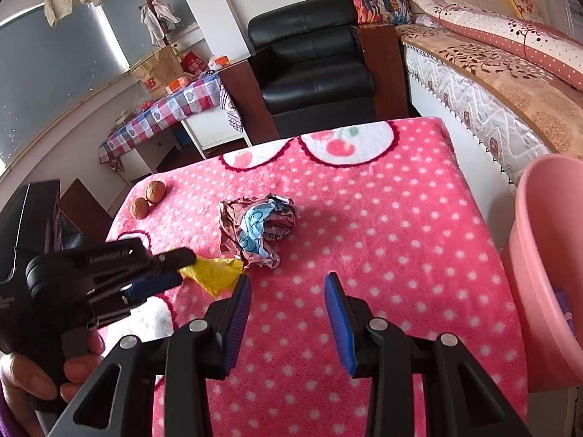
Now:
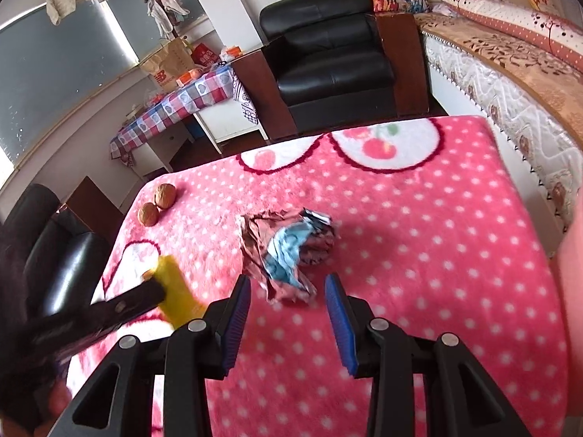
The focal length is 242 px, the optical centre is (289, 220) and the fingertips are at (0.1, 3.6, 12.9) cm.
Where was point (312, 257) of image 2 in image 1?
[276, 233]
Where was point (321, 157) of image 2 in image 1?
[290, 157]
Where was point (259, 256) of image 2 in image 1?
[234, 233]
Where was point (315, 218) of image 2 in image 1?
[279, 200]
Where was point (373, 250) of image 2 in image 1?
[328, 227]
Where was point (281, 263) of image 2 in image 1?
[251, 236]
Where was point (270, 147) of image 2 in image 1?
[249, 148]
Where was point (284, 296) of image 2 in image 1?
[252, 262]
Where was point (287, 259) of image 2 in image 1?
[254, 232]
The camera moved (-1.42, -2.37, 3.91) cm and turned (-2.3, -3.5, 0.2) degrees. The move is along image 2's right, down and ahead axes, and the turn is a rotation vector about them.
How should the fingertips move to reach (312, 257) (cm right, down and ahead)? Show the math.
In image 1: (276, 233)
Lens distortion: small
With the camera's turn undone = (276, 233) rotated by (2.3, 3.5, -0.2) degrees = (291, 223)
Shift in y = 223 - 257 = -34 px
Pixels from centre = 223 - 220 = 3 px
Depth = (focal length × move down - pixels from centre × move ahead) / shift = (242 × (-2.37) - 3 × 3.91) / (-34) = (-573.54 - 11.73) / (-34) = -585.27 / (-34) = 17.2 cm
Right of the camera = (x - centre x) × depth / focal length = (312 - 289) × 17.2 / 242 = 1.6 cm
Down from the camera = (y - centre y) × depth / focal length = (257 - 220) × 17.2 / 242 = 2.6 cm
Offset = (right, down, depth) - fingertips = (1.6, 2.6, 17.2) - (0.1, 3.6, 12.9) = (1.5, -1.0, 4.3) cm
Between the fingers? no
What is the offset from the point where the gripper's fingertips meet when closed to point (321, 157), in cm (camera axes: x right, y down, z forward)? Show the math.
In image 1: (290, 157)
Lens distortion: small
With the camera's turn undone = (290, 157) rotated by (2.3, 3.5, -0.2) degrees = (305, 146)
Shift in x = 305 - 321 = -16 px
Pixels from centre = 305 - 289 = 16 px
Depth = (focal length × move right - pixels from centre × move ahead) / shift = (242 × (-1.42) - 16 × 3.91) / (-16) = (-343.64 - 62.56) / (-16) = -406.2 / (-16) = 25.4 cm
Right of the camera = (x - centre x) × depth / focal length = (321 - 289) × 25.4 / 242 = 3.4 cm
Down from the camera = (y - centre y) × depth / focal length = (157 - 220) × 25.4 / 242 = -6.6 cm
Offset = (right, down, depth) - fingertips = (3.4, -6.6, 25.4) - (0.1, 3.6, 12.9) = (3.3, -10.2, 12.5) cm
Between the fingers? no
